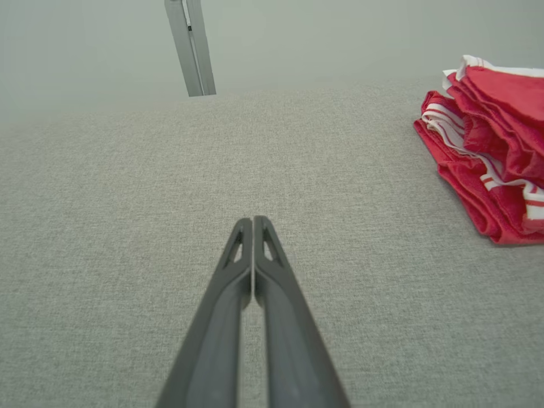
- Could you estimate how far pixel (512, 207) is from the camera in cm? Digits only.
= 21
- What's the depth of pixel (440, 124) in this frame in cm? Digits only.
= 28
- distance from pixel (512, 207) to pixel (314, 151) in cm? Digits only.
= 16
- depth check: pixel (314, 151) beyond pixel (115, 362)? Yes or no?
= Yes
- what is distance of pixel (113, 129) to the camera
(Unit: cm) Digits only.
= 35
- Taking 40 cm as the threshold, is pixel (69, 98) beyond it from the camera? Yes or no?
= Yes
